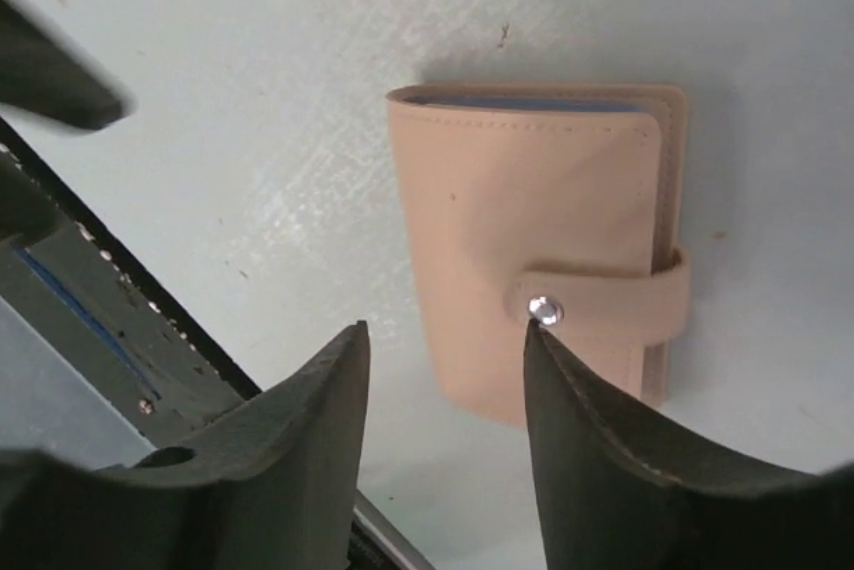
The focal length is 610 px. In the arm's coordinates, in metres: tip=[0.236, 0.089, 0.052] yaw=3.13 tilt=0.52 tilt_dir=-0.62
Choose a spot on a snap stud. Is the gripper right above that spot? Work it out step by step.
Snap stud: at (541, 308)
Where the gripper would land: (486, 280)
Error right in the image ≈ 0.018 m
Error up in the image ≈ -0.002 m
Image right, in the arm's axes = (cos(yaw), sin(yaw)) = (cos(3.13), sin(3.13)) = (-1.000, 0.012)
Image up, in the arm's axes = (-sin(yaw), cos(yaw)) = (-0.012, -1.000)
Move = error right × image right + error up × image up = 0.018 × (-1.000, 0.012) + (-0.002) × (-0.012, -1.000) = (-0.018, 0.002) m
Target = tip + move = (0.236, 0.089) + (-0.018, 0.002) = (0.218, 0.091) m
Distance to move = √((-0.018)² + 0.002²) = 0.018 m
Lined up (within 0.02 m)? 0.018 < 0.02, so yes
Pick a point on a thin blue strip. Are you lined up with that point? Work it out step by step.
Thin blue strip: at (525, 104)
Where the gripper would land: (486, 280)
Error right in the image ≈ 0.004 m
Error up in the image ≈ 0.048 m
Image right, in the arm's axes = (cos(yaw), sin(yaw)) = (cos(3.13), sin(3.13)) = (-1.000, 0.012)
Image up, in the arm's axes = (-sin(yaw), cos(yaw)) = (-0.012, -1.000)
Move = error right × image right + error up × image up = 0.004 × (-1.000, 0.012) + 0.048 × (-0.012, -1.000) = (-0.005, -0.048) m
Target = tip + move = (0.236, 0.089) + (-0.005, -0.048) = (0.231, 0.041) m
Distance to move = √((-0.005)² + (-0.048)²) = 0.048 m
Lined up (within 0.02 m)? 0.048 ≥ 0.02, so no
